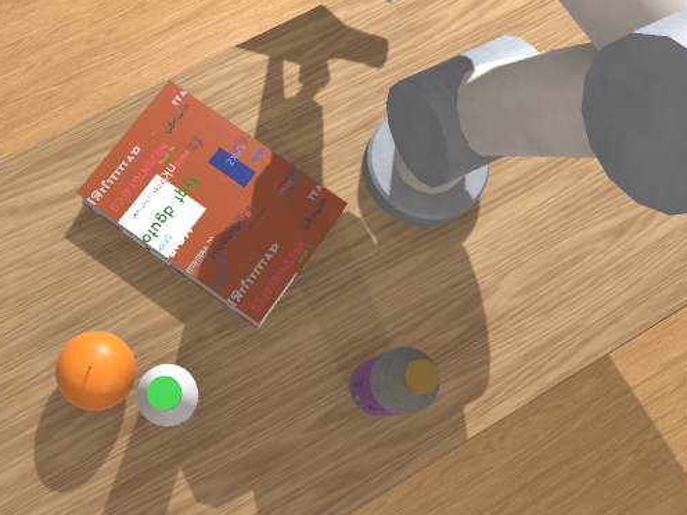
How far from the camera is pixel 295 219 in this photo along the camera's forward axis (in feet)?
2.483

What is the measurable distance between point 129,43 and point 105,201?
1.082 metres

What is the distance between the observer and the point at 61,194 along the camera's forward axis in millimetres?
748

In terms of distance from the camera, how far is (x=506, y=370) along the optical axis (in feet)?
2.615

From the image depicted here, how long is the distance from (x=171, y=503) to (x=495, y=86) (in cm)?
50.5

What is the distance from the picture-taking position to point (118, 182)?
0.729 metres

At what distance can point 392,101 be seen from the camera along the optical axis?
0.689 meters

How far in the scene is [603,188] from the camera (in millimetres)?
874

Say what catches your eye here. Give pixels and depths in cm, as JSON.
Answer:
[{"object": "book", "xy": [212, 202], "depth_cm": 74.4}, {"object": "bottle", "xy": [168, 395], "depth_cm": 58.8}]

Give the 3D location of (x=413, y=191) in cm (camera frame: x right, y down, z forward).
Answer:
(7.6, -7.3, 79.0)

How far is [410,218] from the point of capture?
2.604 feet

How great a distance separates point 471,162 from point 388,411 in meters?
0.246

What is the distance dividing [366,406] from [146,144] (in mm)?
369

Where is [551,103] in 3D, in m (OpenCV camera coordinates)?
(0.144, -0.108, 0.514)

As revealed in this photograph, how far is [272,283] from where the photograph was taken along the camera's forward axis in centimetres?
73.5
